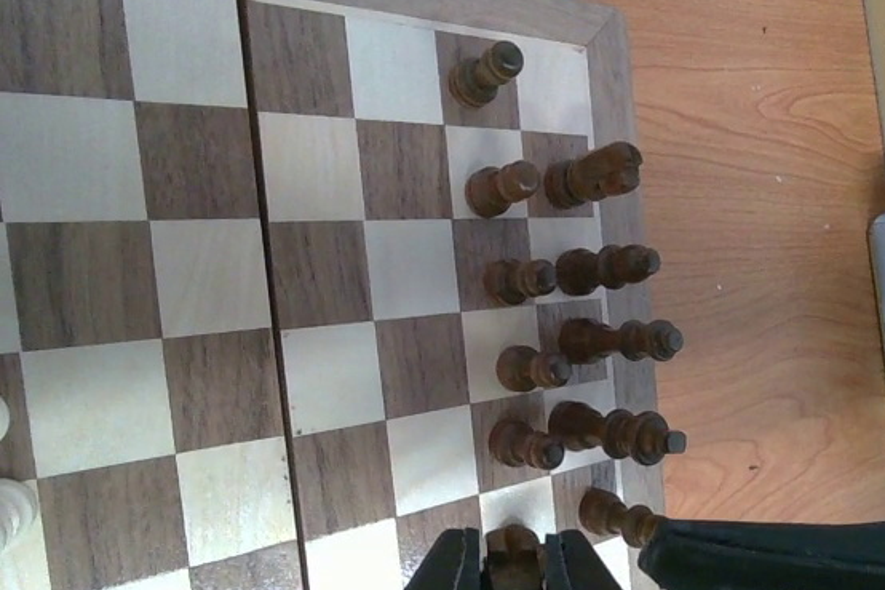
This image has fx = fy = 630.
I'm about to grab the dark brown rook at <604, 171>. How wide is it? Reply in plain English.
To fit around the dark brown rook at <604, 171>, the fingers should spread 0.6 in.
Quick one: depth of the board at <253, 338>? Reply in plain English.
The distance from the camera to the board at <253, 338> is 6.8 in.
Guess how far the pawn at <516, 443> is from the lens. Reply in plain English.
The depth of the pawn at <516, 443> is 7.9 in.
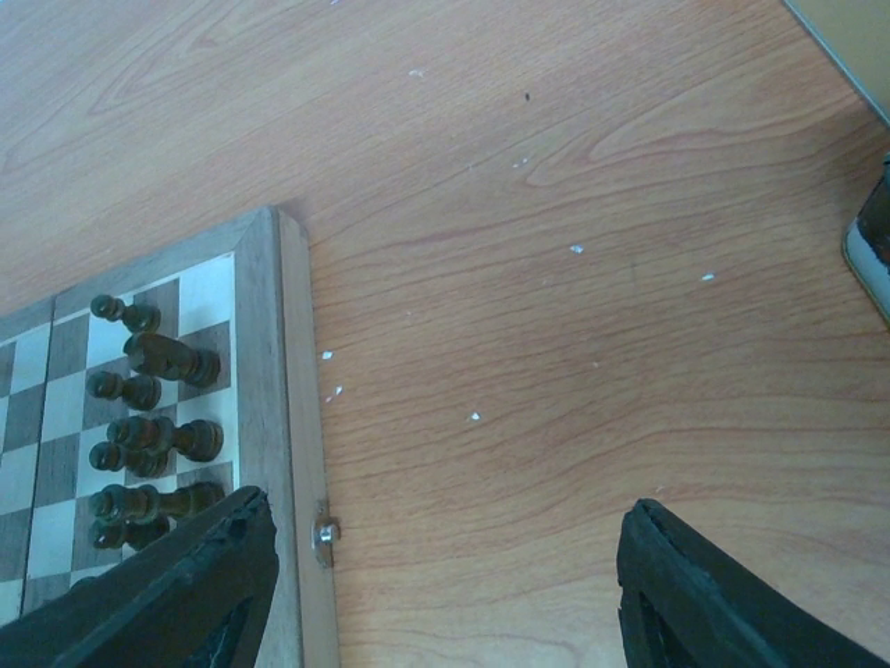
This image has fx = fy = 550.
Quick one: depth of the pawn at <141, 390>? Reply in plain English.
The distance from the camera to the pawn at <141, 390> is 9.2 in.
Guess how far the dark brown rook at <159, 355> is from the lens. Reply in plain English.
The depth of the dark brown rook at <159, 355> is 8.2 in.
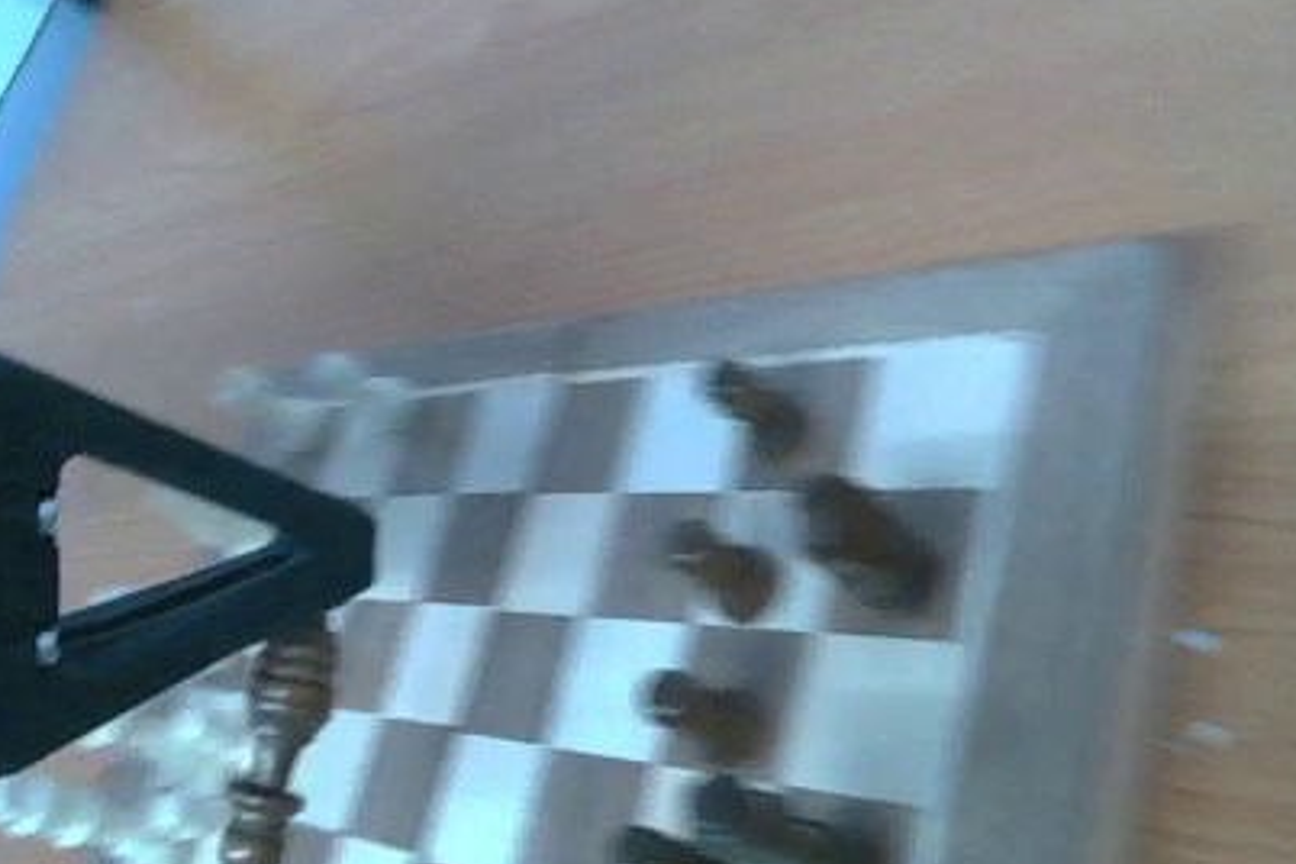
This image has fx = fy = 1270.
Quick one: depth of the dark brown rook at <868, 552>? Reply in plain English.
The distance from the camera to the dark brown rook at <868, 552> is 8.6 in.
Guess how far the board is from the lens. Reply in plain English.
The depth of the board is 9.5 in.
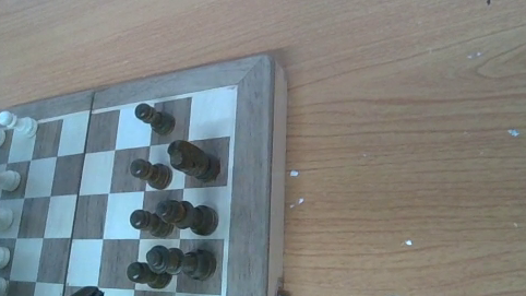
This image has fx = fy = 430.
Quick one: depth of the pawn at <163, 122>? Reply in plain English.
The distance from the camera to the pawn at <163, 122> is 10.7 in.
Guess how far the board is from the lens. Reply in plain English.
The depth of the board is 11.5 in.
